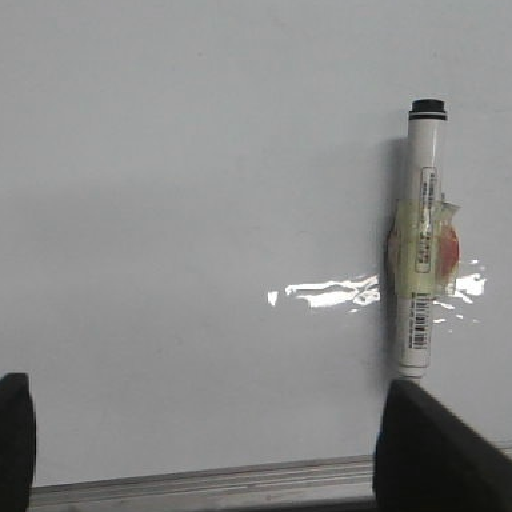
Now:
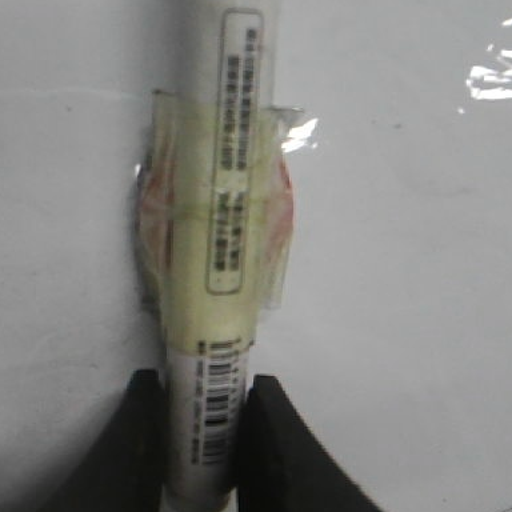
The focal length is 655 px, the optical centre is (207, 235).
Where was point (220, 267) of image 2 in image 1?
[421, 261]
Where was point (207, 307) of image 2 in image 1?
[415, 278]
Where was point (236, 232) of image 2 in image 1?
[427, 248]
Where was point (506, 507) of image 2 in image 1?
out of view
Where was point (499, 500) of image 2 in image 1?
out of view
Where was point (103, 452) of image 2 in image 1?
on the gripper
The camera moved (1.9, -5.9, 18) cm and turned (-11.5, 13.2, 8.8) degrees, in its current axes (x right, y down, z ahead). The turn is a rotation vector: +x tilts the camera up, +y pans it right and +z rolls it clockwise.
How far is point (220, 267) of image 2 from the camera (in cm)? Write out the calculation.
Same point in image 1: (421, 261)
Lens distortion: small
Corrected for the turn = (421, 261) rotated by (11.5, -13.2, -8.8) degrees = (257, 110)
Parallax in y = 110 - 267 = -157 px
Pixels from centre = 110 - 235 = -125 px
Depth = (focal length × move down - pixels from centre × move ahead) / parallax = (655 × (-5.9) - (-125) × 18) / (-157) = (-3864.5 - (-2250)) / (-157) = -1614.5 / (-157) = 10.3 cm
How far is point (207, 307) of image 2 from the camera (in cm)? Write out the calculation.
Same point in image 1: (415, 278)
Lens distortion: small
Corrected for the turn = (415, 278) rotated by (11.5, -13.2, -8.8) degrees = (253, 127)
Parallax in y = 127 - 307 = -180 px
Pixels from centre = 127 - 235 = -108 px
Depth = (focal length × move down - pixels from centre × move ahead) / parallax = (655 × (-5.9) - (-108) × 18) / (-180) = (-3864.5 - (-1944)) / (-180) = -1920.5 / (-180) = 10.7 cm
